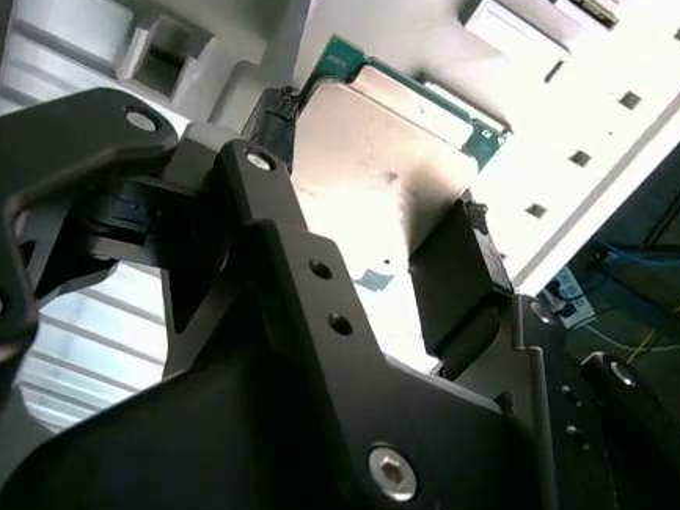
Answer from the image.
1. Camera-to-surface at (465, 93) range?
Approximately 33.8 centimetres
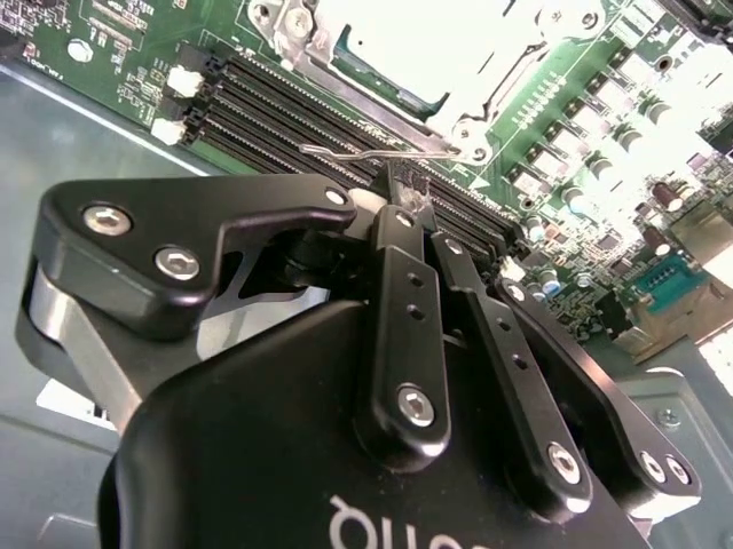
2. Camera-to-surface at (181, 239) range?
Approximately 7.9 centimetres
